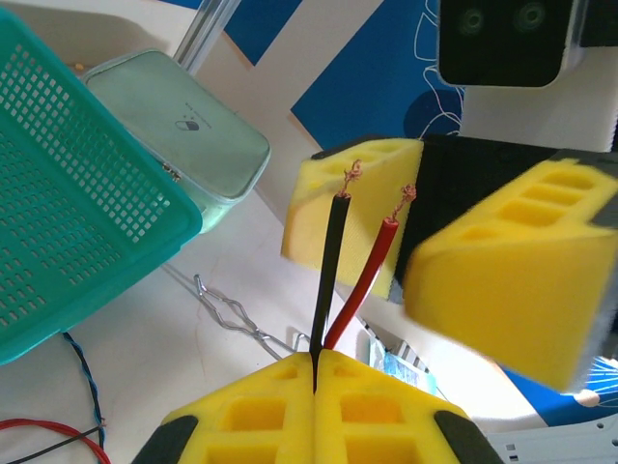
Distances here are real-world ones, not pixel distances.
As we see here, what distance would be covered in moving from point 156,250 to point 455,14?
334 mm

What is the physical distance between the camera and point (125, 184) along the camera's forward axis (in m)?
0.453

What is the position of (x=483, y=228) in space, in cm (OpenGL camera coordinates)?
(3.3, 0.1, -7.2)

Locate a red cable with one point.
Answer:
[369, 275]

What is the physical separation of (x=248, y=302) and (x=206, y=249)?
0.099 metres

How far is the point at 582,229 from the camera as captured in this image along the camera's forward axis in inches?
2.64

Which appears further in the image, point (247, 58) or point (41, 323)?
point (247, 58)

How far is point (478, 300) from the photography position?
0.067 meters

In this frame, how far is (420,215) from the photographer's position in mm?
143

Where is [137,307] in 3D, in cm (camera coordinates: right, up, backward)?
(-20.2, -8.9, -44.3)

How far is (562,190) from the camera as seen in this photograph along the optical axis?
87mm

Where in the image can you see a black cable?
(328, 280)

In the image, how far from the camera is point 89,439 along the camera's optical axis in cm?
33.9

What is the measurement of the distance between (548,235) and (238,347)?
0.481 metres

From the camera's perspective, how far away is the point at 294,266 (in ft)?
2.214

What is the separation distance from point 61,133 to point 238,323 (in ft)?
1.065

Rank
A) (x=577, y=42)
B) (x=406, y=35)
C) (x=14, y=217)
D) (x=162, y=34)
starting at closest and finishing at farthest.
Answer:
(x=577, y=42), (x=14, y=217), (x=406, y=35), (x=162, y=34)

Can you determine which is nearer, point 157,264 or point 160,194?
point 157,264

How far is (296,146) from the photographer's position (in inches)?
29.36
